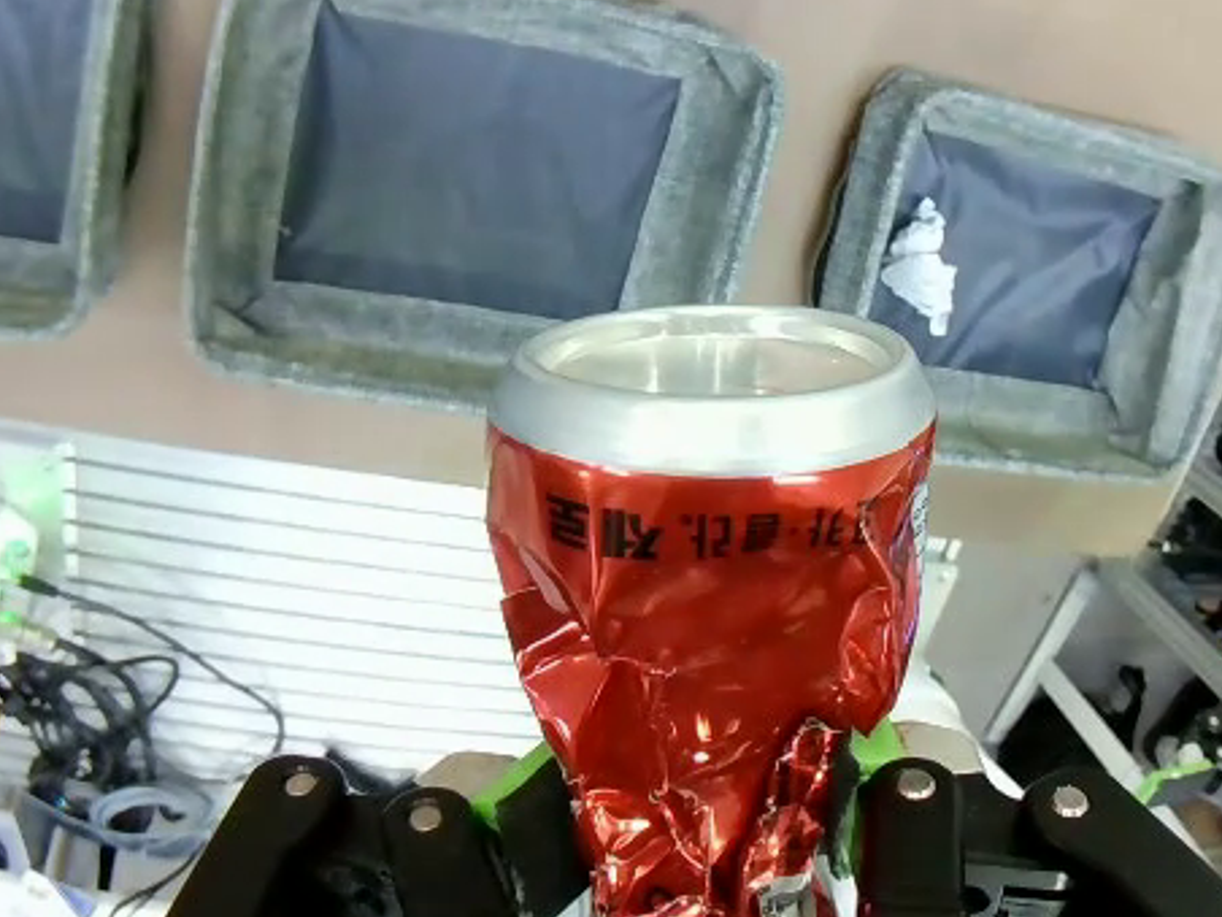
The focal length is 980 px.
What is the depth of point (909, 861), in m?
0.092
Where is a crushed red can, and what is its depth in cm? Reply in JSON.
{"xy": [709, 472], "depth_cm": 10.2}
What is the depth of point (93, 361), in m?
0.528
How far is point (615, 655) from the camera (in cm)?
10.9
